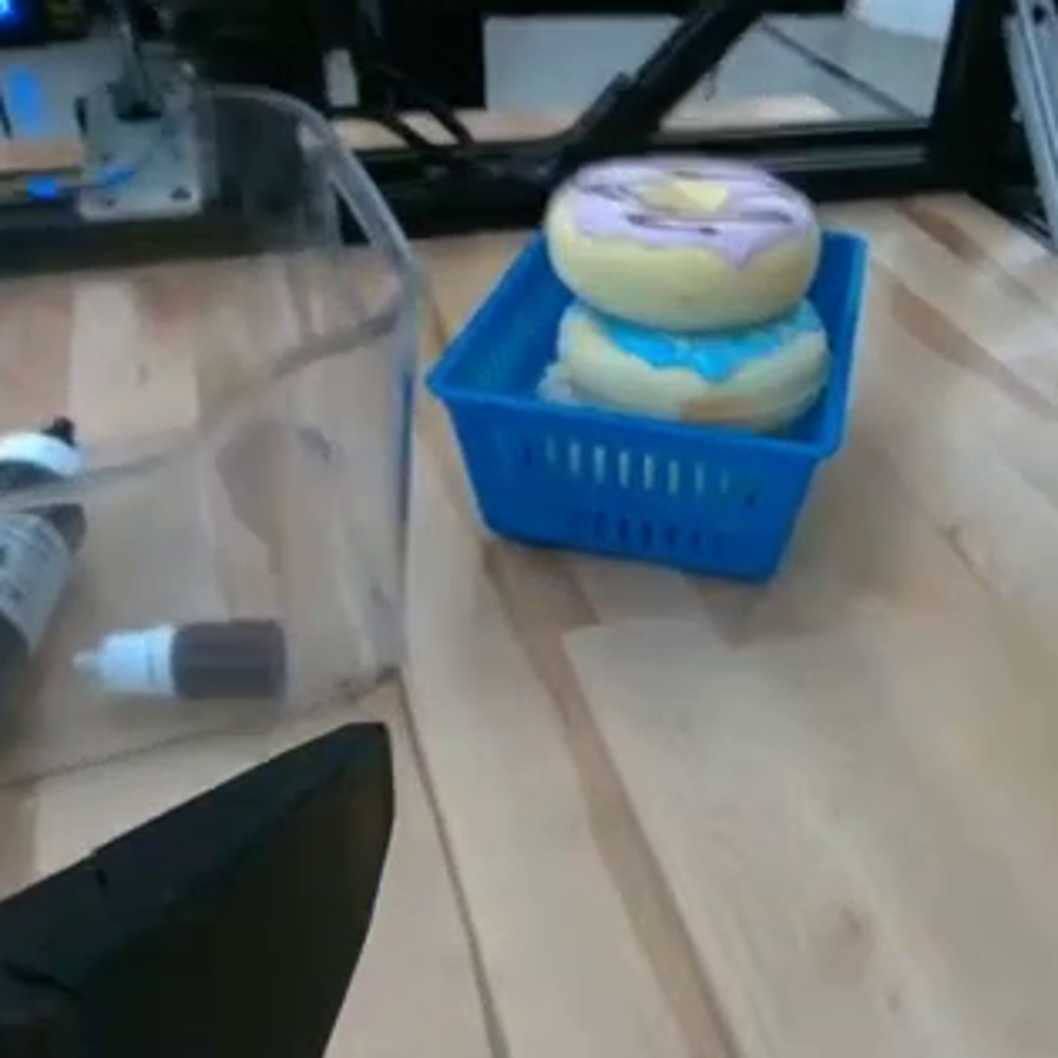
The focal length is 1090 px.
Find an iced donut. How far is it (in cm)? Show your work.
Pixel: (686, 240)
Edges: (549, 243), (817, 243)
Size in pixels = 817 - 549 = 268 px
Actual size ≈ 7.7 cm
Depth = focal length · actual size / size in pixels = 1090 · 7.7 / 268 = 31.3 cm
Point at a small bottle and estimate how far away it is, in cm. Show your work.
Pixel: (216, 659)
Edges: (78, 658), (283, 658)
Size in pixels = 283 - 78 = 205 px
Actual size ≈ 4.5 cm
Depth = focal length · actual size / size in pixels = 1090 · 4.5 / 205 = 23.9 cm
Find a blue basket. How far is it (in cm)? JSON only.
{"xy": [612, 481], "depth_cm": 30.6}
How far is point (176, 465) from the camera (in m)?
0.218
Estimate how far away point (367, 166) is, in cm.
52.1
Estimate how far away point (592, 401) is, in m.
0.317
